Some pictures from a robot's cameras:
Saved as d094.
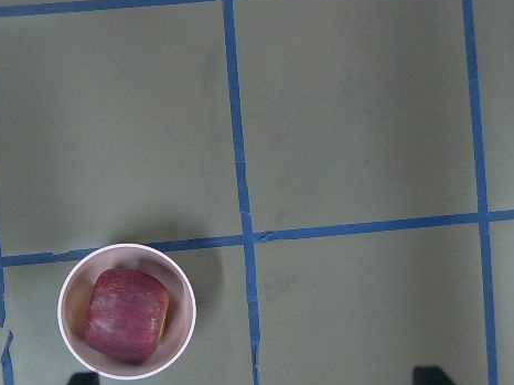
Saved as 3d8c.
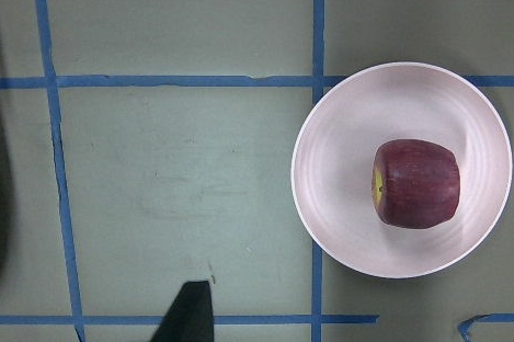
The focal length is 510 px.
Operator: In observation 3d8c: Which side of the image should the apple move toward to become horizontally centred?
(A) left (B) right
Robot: (A) left
